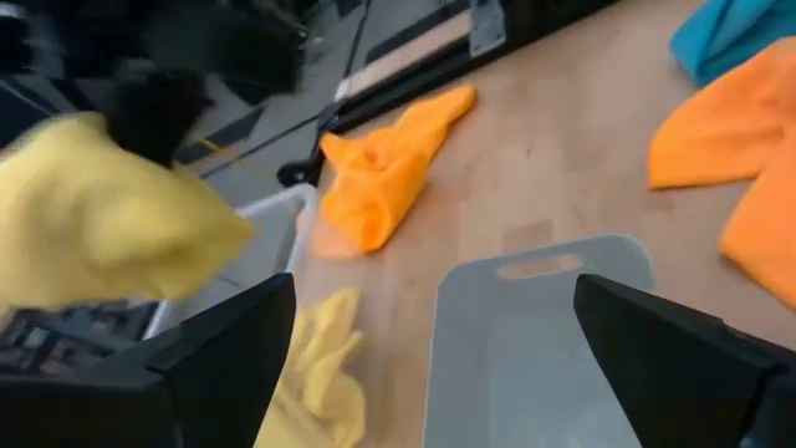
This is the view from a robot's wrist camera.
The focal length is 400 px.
Operator: Relative distance to fingertips: is the orange cloth near (725,141) or the blue towel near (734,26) closer?
Robot: The orange cloth.
Operator: how far do I still have to push forward to be even with the grey tray near (520,393)
No need to be exact.
Robot: Estimated 15 cm.
Operator: vertical gripper-frame offset to the grey tray near (520,393)? No need to be exact.
Robot: Around 17 cm down, I think.
Operator: Say whether the arm needs to shift left or right to align with the grey tray near (520,393).
Robot: It's right for the grey tray near (520,393).
